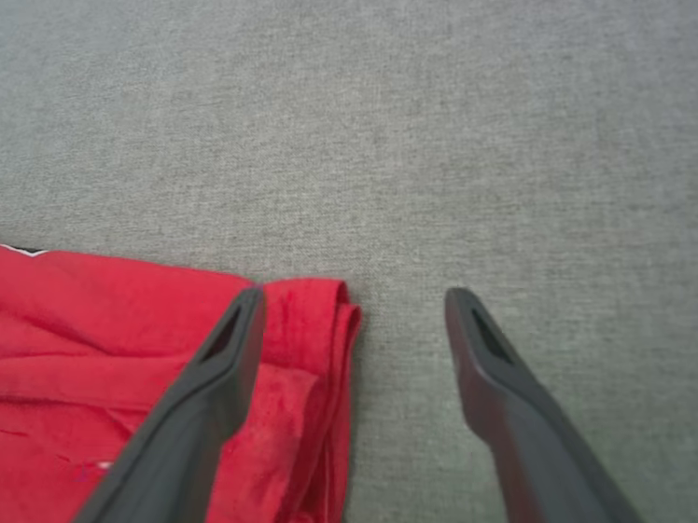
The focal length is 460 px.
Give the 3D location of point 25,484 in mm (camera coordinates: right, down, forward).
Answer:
(-128, 88, 173)

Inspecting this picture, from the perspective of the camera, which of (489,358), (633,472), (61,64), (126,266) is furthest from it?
(61,64)

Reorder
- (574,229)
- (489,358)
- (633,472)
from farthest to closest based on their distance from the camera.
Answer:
(574,229), (633,472), (489,358)

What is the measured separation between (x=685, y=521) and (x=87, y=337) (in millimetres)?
217

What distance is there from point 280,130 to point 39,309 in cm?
13.1

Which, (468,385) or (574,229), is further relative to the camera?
(574,229)

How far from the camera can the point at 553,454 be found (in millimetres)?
65

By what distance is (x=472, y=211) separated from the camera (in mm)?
168

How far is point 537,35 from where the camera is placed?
0.632 ft

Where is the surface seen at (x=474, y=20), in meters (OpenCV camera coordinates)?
(0.056, -0.108, 0.205)

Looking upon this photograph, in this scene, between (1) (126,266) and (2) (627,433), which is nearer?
(2) (627,433)

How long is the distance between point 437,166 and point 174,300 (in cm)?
11.6

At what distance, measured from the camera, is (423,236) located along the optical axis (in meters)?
0.169

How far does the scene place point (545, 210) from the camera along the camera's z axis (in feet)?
0.531

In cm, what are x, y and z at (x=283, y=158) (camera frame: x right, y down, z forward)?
(-2.8, -4.5, 19.9)

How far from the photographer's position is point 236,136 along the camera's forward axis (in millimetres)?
213

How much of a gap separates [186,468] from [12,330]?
18.1cm

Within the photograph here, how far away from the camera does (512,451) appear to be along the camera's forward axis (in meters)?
0.069

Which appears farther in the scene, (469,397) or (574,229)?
(574,229)

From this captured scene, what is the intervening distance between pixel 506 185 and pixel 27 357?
0.206 meters

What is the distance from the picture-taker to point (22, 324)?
198 mm

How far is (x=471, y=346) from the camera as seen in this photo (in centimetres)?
8.5
